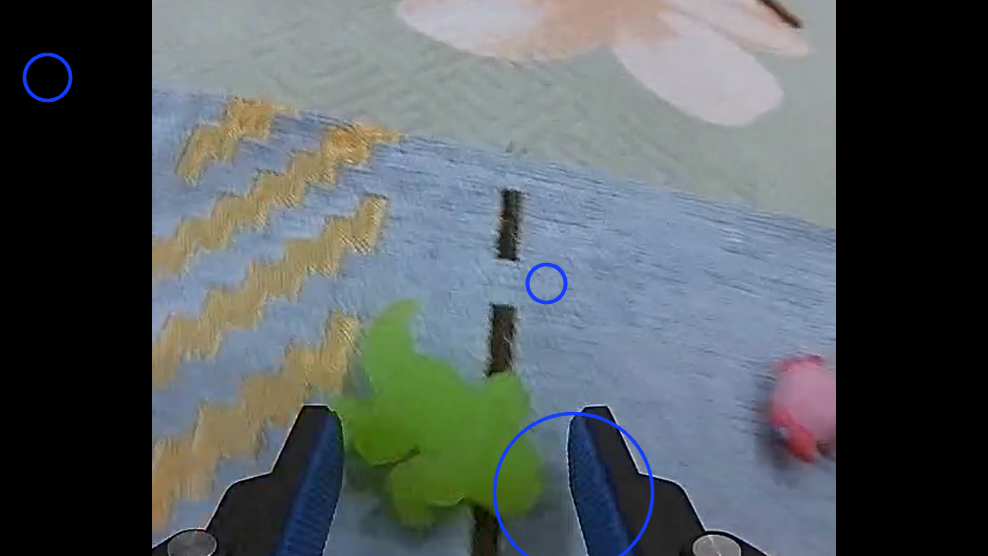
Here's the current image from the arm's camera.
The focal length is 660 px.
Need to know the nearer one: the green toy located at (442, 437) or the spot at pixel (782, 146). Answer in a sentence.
The green toy located at (442, 437) is closer to the camera.
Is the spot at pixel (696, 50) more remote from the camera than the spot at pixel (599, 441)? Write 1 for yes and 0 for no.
1
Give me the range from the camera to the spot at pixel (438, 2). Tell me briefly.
247 millimeters.
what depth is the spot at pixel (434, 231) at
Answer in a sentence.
Its depth is about 168 millimeters.
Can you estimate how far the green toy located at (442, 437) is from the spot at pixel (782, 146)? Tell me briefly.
Around 178 millimeters, point to point.
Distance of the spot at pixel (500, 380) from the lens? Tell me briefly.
131 millimeters or so.
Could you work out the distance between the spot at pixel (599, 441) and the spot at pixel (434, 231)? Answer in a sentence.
It comes to 80 millimeters.
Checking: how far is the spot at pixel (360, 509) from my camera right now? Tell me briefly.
Looks like 120 millimeters.
